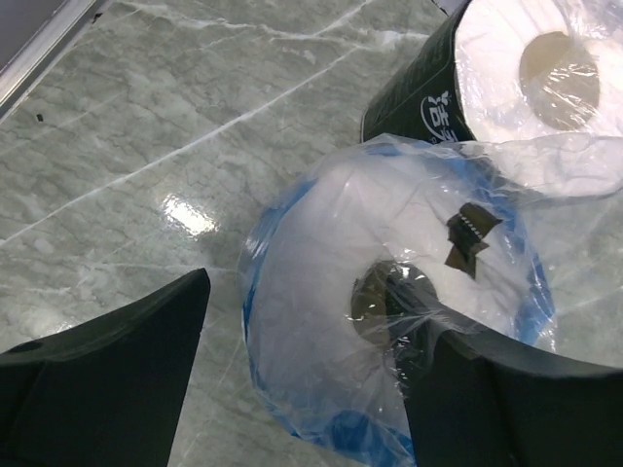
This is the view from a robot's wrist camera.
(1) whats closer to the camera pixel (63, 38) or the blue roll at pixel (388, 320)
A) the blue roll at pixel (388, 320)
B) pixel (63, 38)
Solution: A
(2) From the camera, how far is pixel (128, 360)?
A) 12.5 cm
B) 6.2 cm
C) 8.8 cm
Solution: C
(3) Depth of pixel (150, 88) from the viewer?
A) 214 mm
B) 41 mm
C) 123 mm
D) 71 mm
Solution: A
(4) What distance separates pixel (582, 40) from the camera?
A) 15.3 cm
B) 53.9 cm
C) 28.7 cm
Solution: A
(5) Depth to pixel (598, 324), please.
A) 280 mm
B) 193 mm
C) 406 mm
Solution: A
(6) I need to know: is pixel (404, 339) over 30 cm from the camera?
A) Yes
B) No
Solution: B
